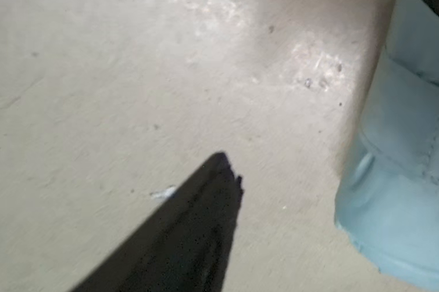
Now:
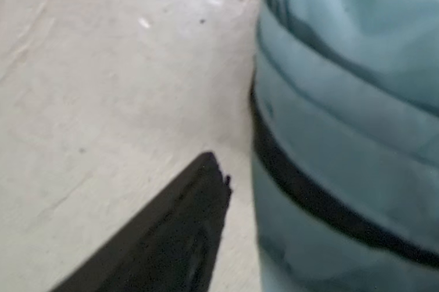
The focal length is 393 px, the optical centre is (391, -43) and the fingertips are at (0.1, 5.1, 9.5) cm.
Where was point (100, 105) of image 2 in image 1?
[53, 14]
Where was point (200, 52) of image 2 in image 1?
out of view
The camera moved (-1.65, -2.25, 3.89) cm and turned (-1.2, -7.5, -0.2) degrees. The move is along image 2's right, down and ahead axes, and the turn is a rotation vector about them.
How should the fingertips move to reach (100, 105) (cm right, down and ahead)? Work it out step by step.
Match in image 1: (53, 14)
Lens distortion: small
Corrected for the turn = (53, 14) rotated by (1.2, 7.5, 0.2) degrees = (134, 0)
Shift in y = 0 − 105 = -105 px
Pixels from centre = 0 − (-43) = 43 px
Depth = (focal length × move down − pixels from centre × move ahead) ÷ shift = (393 × (-2.25) − 43 × 3.89) ÷ (-105) = (-884.25 − 167.27) ÷ (-105) = -1051.52 ÷ (-105) = 10.0 cm
Right of the camera ≈ -7.4 cm
Down from the camera ≈ 3.5 cm
Offset = (right, down, depth) − fingertips = (-7.4, 3.5, 10.0) − (0.1, 5.1, 9.5) = (-7.5, -1.6, 0.5) cm
Between the fingers? no
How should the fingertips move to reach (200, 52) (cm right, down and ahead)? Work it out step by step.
Match in image 1: out of view, so can't triangulate
Estimated depth ≈ 10.2 cm
Right of the camera ≈ -5.0 cm
Down from the camera ≈ 2.3 cm
Offset = (right, down, depth) − fingertips = (-5.0, 2.3, 10.2) − (0.1, 5.1, 9.5) = (-5.1, -2.8, 0.7) cm
Between the fingers? no
